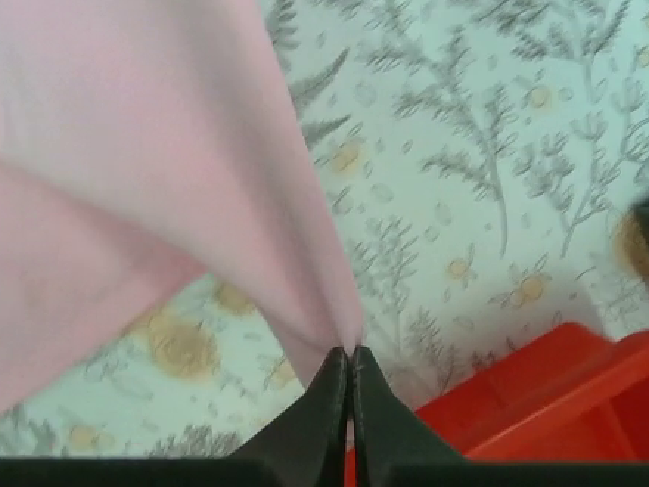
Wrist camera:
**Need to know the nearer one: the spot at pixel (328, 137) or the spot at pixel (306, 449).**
the spot at pixel (306, 449)

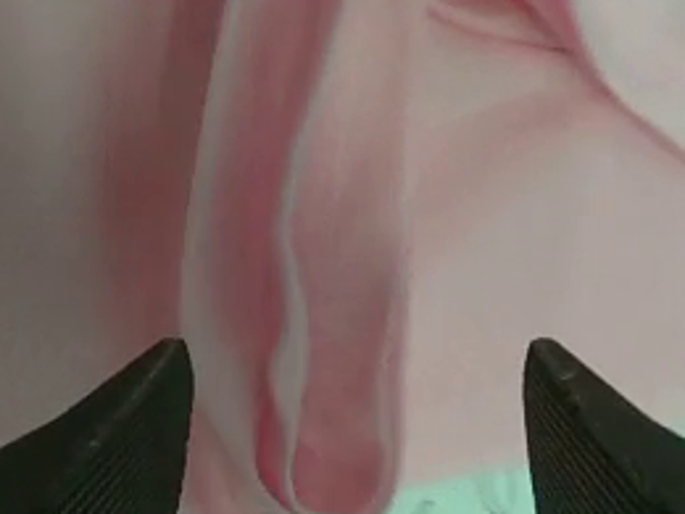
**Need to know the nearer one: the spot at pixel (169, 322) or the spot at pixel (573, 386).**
the spot at pixel (573, 386)

